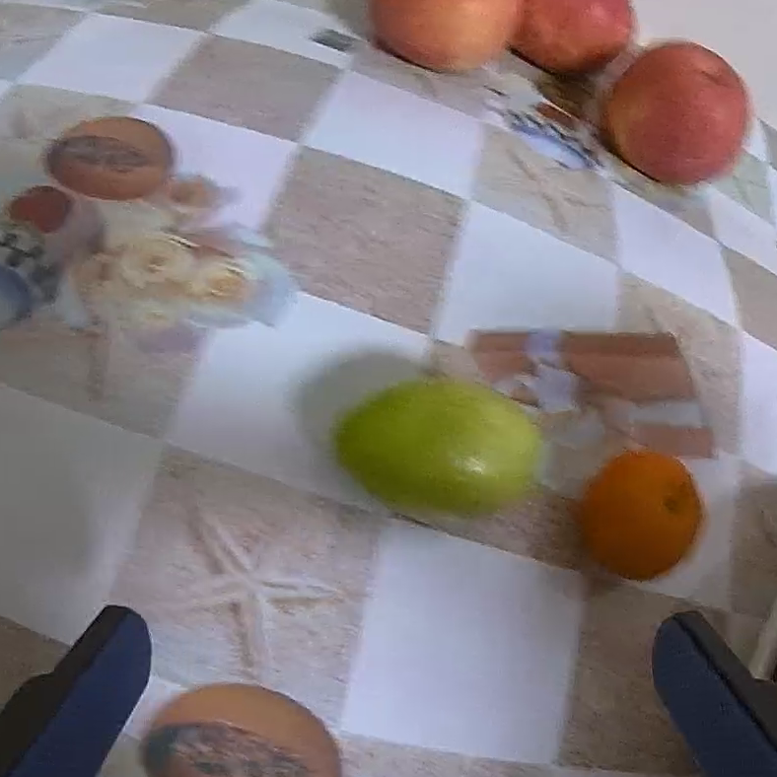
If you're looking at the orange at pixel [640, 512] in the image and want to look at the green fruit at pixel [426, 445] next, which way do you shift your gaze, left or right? Left.
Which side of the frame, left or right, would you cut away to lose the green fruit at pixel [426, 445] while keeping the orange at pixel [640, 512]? Left.
